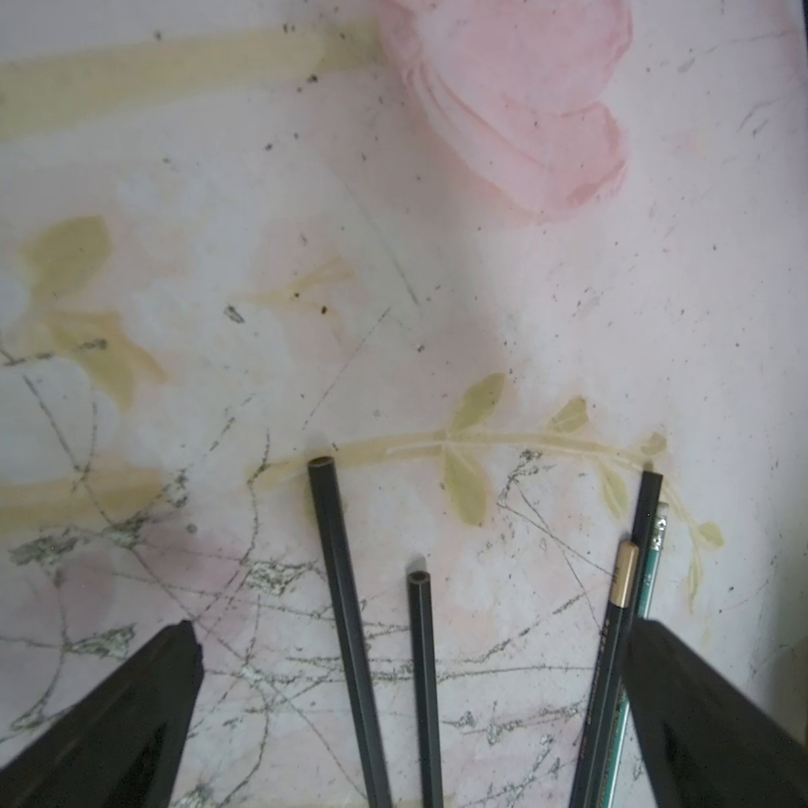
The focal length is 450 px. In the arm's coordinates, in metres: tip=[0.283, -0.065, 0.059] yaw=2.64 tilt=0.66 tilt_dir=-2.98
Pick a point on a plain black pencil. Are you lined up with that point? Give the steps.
Plain black pencil: at (324, 483)
Going straight down, the gripper lands at: (342, 575)
Error right in the picture ~ -0.005 m
Error up in the picture ~ 0.026 m
Picture right, in the arm's axes = (cos(yaw), sin(yaw)) = (cos(2.64), sin(2.64)) = (-0.877, 0.481)
Picture up, in the arm's axes = (-sin(yaw), cos(yaw)) = (-0.481, -0.877)
Move = error right * picture right + error up * picture up = -0.005 * (-0.877, 0.481) + 0.026 * (-0.481, -0.877) = (-0.008, -0.025) m
Goal = tip + move = (0.283, -0.065) + (-0.008, -0.025) = (0.275, -0.090) m
Distance to move = sqrt((-0.008)**2 + (-0.025)**2) = 0.026 m
Lined up (within 0.02 m)? 0.026 >= 0.02, so no
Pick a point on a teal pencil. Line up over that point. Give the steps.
Teal pencil: at (660, 514)
Going straight down, the gripper lands at: (342, 575)
Error right in the picture ~ 0.155 m
Error up in the picture ~ -0.011 m (as if seen from straight overhead; perspective puts the point's pixel above the landing spot)
Picture right, in the arm's axes = (cos(yaw), sin(yaw)) = (cos(2.64), sin(2.64)) = (-0.877, 0.481)
Picture up, in the arm's axes = (-sin(yaw), cos(yaw)) = (-0.481, -0.877)
Move = error right * picture right + error up * picture up = 0.155 * (-0.877, 0.481) + (-0.011) * (-0.481, -0.877) = (-0.131, 0.084) m
Goal = tip + move = (0.283, -0.065) + (-0.131, 0.084) = (0.152, 0.019) m
Distance to move = sqrt((-0.131)**2 + 0.084**2) = 0.156 m
Lined up already (within 0.02 m)? 0.156 >= 0.02, so no
